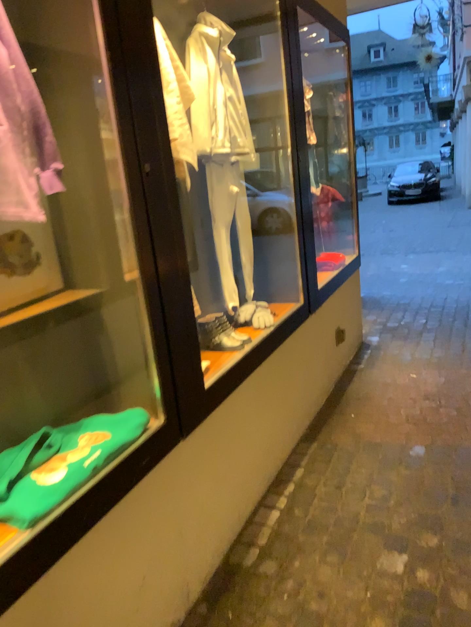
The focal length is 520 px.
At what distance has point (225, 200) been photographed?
2381 millimetres

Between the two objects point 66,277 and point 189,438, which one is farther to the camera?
point 189,438

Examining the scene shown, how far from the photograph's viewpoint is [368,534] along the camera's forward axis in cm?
190

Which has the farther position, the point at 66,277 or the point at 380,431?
the point at 380,431

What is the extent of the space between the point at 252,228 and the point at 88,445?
1578mm

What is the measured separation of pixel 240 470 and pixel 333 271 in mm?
1525

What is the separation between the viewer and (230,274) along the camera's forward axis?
247cm

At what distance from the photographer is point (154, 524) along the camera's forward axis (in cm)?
148

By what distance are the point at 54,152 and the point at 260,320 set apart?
123 cm

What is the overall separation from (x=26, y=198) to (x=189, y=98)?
3.23 feet

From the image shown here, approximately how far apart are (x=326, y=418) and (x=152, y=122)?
1970mm

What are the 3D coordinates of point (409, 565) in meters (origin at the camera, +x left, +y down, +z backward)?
(-0.58, 0.86, -1.73)

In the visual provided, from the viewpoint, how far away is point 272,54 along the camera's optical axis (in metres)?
2.46

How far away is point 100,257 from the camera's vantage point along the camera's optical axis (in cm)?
156

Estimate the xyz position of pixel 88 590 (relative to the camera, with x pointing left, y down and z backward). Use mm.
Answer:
(346, 674, -1242)

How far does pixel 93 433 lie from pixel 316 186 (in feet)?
9.28

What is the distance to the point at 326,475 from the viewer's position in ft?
7.56

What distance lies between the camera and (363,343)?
400cm

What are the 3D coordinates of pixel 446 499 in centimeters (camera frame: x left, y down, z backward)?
(-83, 76, -205)

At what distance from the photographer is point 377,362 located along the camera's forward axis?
362 centimetres

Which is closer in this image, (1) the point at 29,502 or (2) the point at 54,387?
(1) the point at 29,502

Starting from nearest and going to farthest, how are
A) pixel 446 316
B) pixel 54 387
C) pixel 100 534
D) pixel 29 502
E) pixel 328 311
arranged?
1. pixel 29 502
2. pixel 100 534
3. pixel 54 387
4. pixel 328 311
5. pixel 446 316

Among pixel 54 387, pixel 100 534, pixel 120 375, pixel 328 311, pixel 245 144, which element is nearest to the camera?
pixel 100 534
